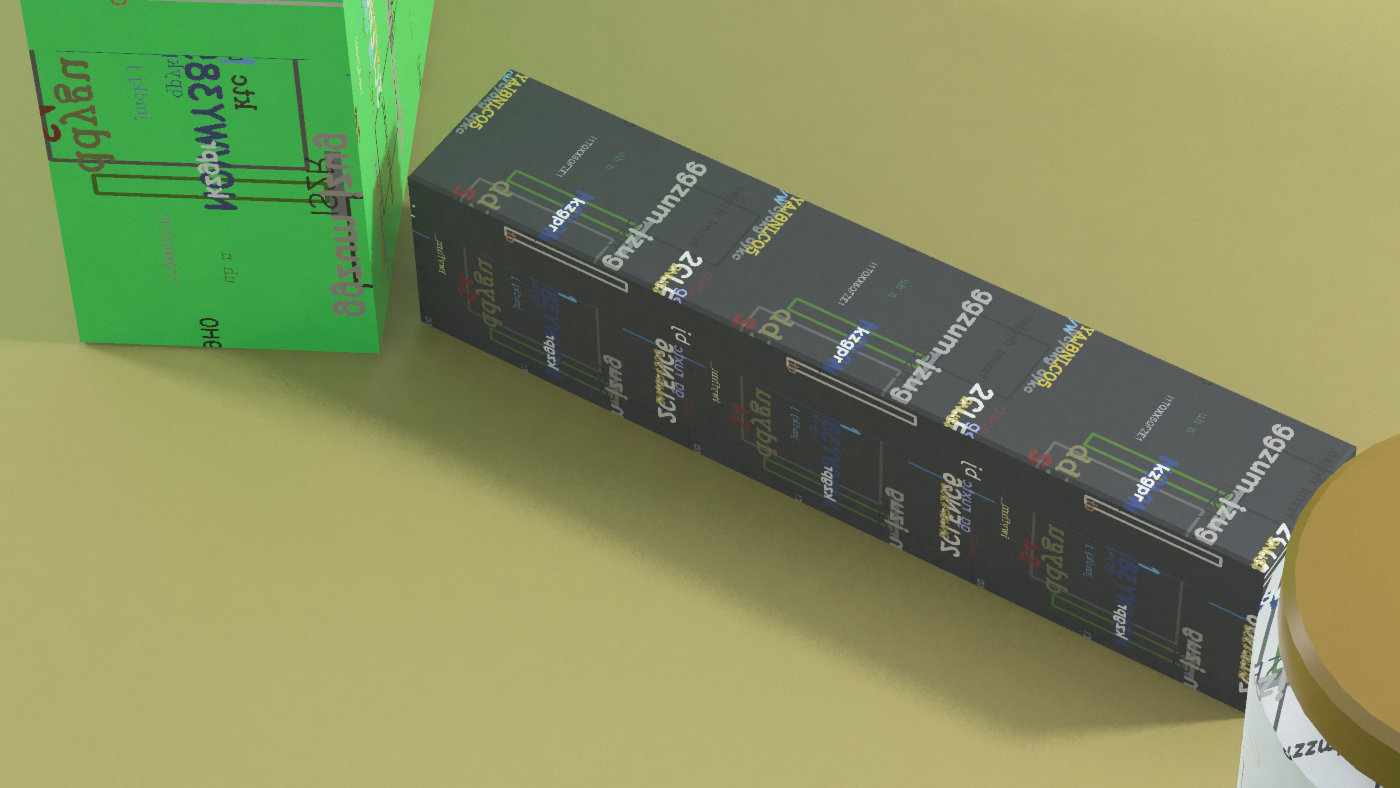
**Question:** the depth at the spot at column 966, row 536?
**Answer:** about 91.4 cm

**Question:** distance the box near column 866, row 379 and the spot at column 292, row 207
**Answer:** about 12.4 cm

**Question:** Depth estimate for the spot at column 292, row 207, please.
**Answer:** about 93.6 cm

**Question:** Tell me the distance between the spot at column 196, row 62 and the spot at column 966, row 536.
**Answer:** about 17.7 cm

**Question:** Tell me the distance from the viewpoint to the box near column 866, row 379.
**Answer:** about 90.1 cm

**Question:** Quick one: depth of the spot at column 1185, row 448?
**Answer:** about 88.8 cm

